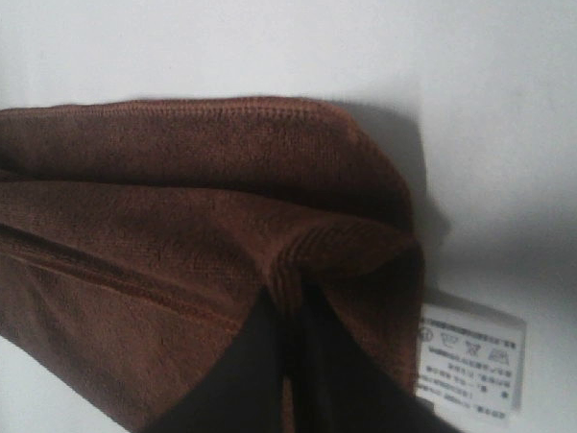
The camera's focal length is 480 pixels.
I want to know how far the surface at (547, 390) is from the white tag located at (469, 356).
approx 1.7 centimeters
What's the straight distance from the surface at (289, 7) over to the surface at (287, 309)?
Around 8.3 centimeters, point to point.
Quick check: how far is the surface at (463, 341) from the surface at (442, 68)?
The distance is about 6.5 centimeters.
